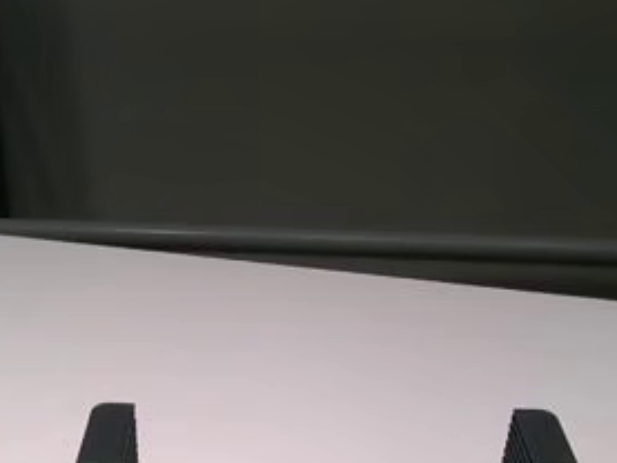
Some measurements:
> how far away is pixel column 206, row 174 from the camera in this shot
~37.4 in.
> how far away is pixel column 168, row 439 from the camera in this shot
~13.1 in.
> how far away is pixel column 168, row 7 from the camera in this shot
~34.5 in.
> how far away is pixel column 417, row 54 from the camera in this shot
~34.5 in.
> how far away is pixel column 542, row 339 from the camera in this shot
~16.1 in.
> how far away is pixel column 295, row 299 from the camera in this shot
~17.3 in.
